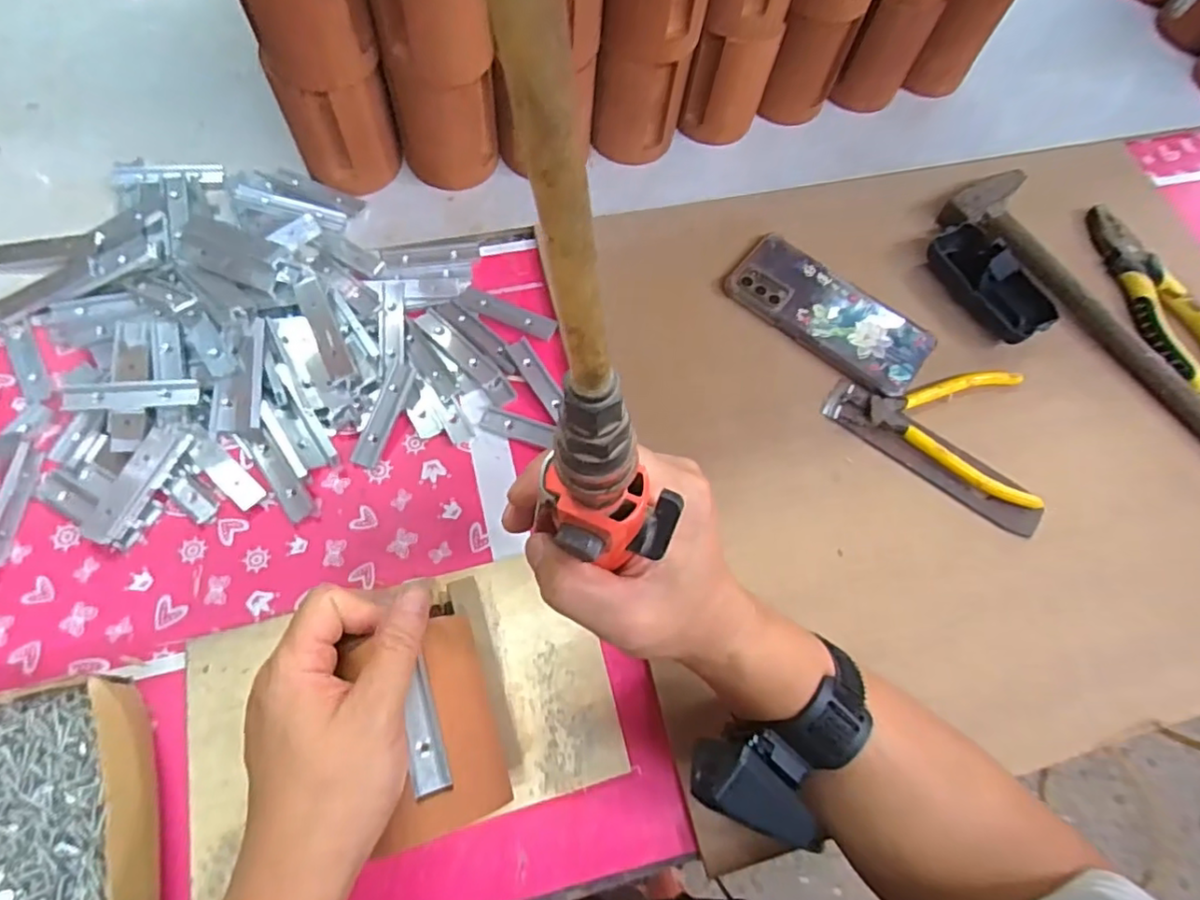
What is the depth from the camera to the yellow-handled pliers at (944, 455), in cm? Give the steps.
Opposite edges: (871, 396), (1043, 508)
Actual size across the view ≈ 15.9 cm
Apparent size = √((1043 − 871)² + (508 − 396)²) = 205 px
Focal length ≈ 620 px
Depth = focal length × actual size / apparent size = 620 × 15.9 / 205 = 48.1 cm
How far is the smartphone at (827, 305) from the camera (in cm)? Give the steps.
Opposite edges: (739, 260), (917, 374)
Actual size across the view ≈ 17.4 cm
Apparent size = √((917 − 739)² + (374 − 260)²) = 211 px
Depth = focal length × actual size / apparent size = 620 × 17.4 / 211 = 51.1 cm
